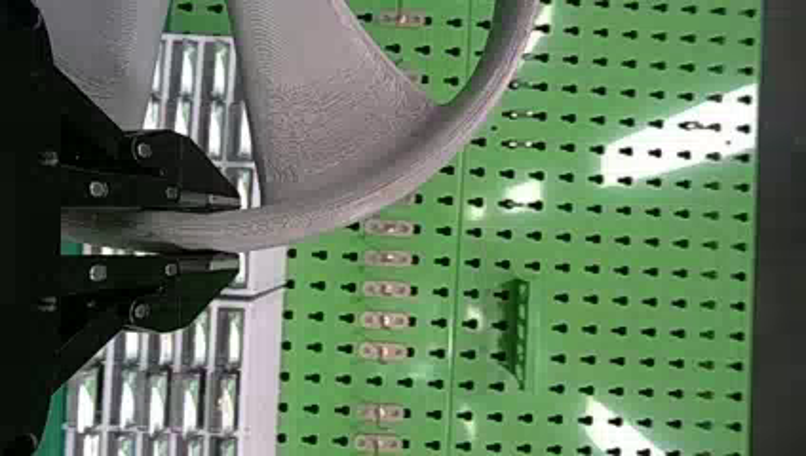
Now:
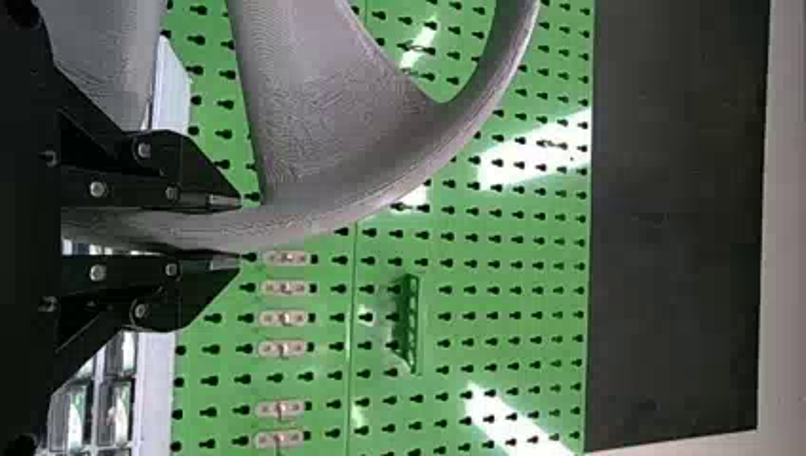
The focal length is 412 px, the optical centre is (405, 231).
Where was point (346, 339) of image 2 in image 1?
[448, 346]
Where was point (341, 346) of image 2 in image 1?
[442, 354]
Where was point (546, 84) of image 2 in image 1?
[693, 53]
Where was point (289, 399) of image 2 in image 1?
[389, 405]
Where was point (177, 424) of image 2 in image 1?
[283, 417]
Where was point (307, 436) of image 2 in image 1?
[405, 444]
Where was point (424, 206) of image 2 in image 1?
[537, 203]
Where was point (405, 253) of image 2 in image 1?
[514, 256]
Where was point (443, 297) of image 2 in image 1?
[559, 306]
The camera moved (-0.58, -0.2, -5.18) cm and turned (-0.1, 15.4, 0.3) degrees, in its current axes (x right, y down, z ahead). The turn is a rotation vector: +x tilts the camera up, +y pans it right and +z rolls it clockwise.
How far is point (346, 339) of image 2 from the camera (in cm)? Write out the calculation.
Same point in image 1: (448, 346)
Lens distortion: small
Without the rotation = (448, 346) rotated by (0.1, -15.4, -0.3) degrees = (337, 346)
Parallax in x = 337 - 346 = -9 px, too small to triangulate
Estimated depth ≈ 70.6 cm
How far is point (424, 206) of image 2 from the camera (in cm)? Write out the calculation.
Same point in image 1: (537, 203)
Lens distortion: small
Without the rotation = (537, 203) rotated by (0.1, -15.4, -0.3) degrees = (422, 203)
Parallax in y = 203 - 206 = -3 px, too small to triangulate
Estimated depth ≈ 76.3 cm
